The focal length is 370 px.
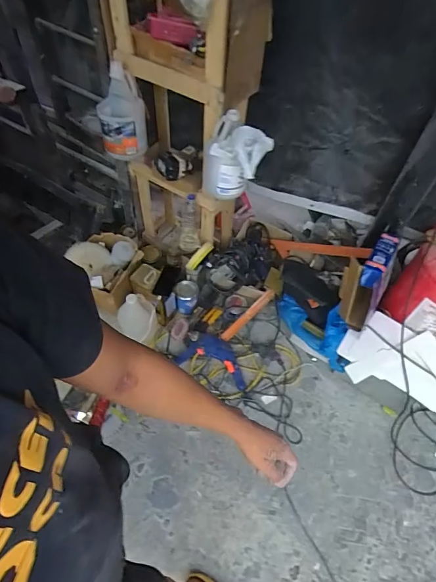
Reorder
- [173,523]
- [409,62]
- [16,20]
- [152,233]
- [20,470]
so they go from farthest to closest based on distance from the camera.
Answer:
[152,233]
[16,20]
[173,523]
[409,62]
[20,470]

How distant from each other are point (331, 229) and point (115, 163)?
1128 millimetres

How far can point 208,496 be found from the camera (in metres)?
1.317

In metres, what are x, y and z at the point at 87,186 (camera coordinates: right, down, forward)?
(-0.700, -0.560, 2.000)

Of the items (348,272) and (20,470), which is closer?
(20,470)

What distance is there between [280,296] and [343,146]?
614mm

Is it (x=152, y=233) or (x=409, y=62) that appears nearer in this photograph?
(x=409, y=62)

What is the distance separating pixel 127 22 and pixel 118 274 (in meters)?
0.879

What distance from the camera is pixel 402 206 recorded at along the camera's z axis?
1359 millimetres

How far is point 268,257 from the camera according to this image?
1758 mm

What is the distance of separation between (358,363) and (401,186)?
2.105ft

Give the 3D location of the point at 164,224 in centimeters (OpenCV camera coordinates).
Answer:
(-28.4, -35.0, 198.5)

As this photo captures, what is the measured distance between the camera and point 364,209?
1575 millimetres

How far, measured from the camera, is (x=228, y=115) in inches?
42.69

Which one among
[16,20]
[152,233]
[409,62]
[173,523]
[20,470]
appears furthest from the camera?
[152,233]

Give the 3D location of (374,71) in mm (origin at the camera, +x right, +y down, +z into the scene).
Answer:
(476, -665, 1138)

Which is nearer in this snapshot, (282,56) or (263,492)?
(282,56)

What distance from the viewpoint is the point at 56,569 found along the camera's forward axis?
0.302 metres

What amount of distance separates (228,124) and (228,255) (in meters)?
0.617

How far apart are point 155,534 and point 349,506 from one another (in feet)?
2.229

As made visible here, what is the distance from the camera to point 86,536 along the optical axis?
0.340 metres

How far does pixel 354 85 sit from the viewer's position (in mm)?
1187

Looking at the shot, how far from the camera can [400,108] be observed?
1.230m
